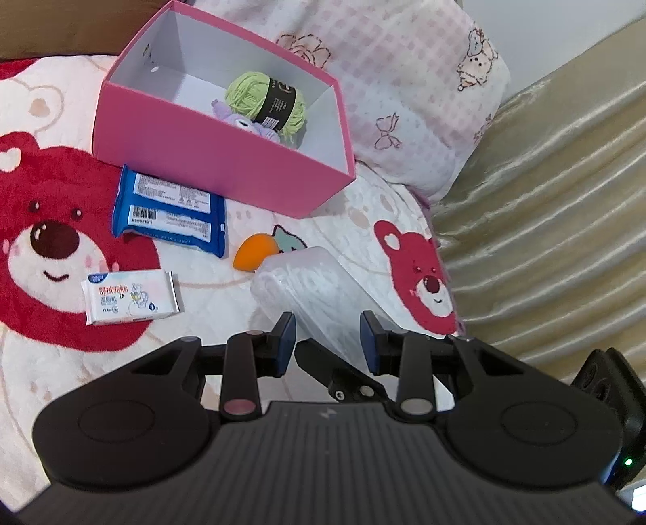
- What distance is the spot at (184, 263) from the camera at (inches)?
= 11.2
- What's the as-the-crow-flies distance from the spot at (218, 51) to the spot at (489, 476) (inches)?
= 18.8
- Find the real distance, not the image one, between the spot at (184, 263) and the spot at (401, 42). Measure in inches.
= 18.1
- What's the depth of the spot at (218, 51) in this frame (inches)?
= 13.4
- The spot at (559, 306) is how far from the camera (inches)?
= 25.0
- Distance between the spot at (344, 437) and the spot at (559, 306) please
Measure in inches.
= 34.3
- Identify the one closer to the camera: the spot at (489, 476) or the spot at (401, 42).
= spot at (489, 476)
